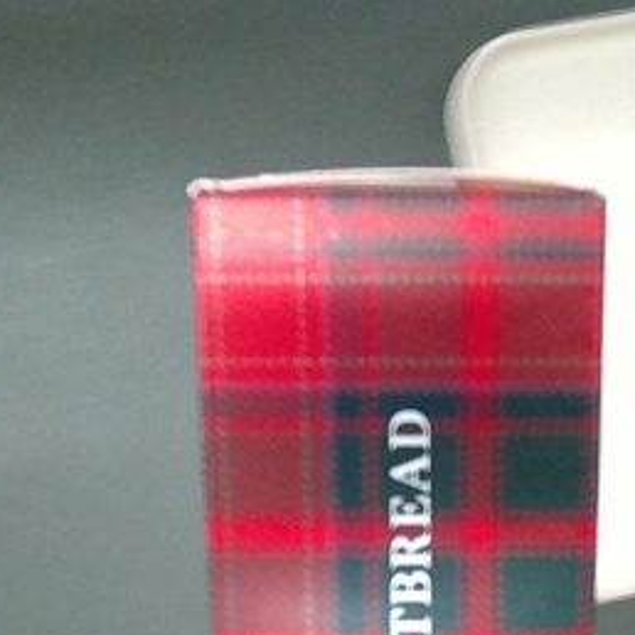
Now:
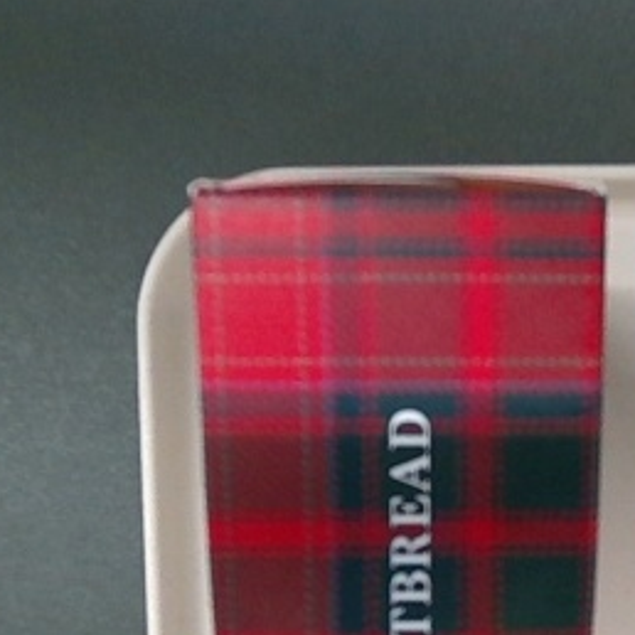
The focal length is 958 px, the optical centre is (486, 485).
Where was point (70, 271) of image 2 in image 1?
[398, 104]
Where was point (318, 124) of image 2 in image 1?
[513, 4]
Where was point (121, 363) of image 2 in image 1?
[432, 149]
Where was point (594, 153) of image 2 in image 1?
out of view
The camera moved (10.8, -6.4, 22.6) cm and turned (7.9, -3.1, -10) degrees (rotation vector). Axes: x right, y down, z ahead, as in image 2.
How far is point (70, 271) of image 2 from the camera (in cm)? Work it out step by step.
Same point in image 1: (398, 104)
Lens distortion: small
Corrected for the turn = (398, 104) rotated by (-7.9, 3.1, 10) degrees = (506, 245)
Disparity in x = 506 - 70 = 436 px
Pixels from centre = 506 - 486 = 20 px
Depth = (focal length · move right - pixels from centre · move ahead) / disparity = (958 · 10.8 - 20 · 22.6) / 436 = (10346.4 - 452) / 436 = 9894.4 / 436 = 22.7 cm
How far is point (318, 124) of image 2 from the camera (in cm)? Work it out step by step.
Same point in image 1: (513, 4)
Lens distortion: small
Corrected for the turn = (513, 4) rotated by (-7.9, 3.1, 10) degrees = (630, 173)
Disparity in x = 630 - 318 = 312 px
Pixels from centre = 630 - 486 = 144 px
Depth = (focal length · move right - pixels from centre · move ahead) / disparity = (958 · 10.8 - 144 · 22.6) / 312 = (10346.4 - 3254.4) / 312 = 7092 / 312 = 22.7 cm
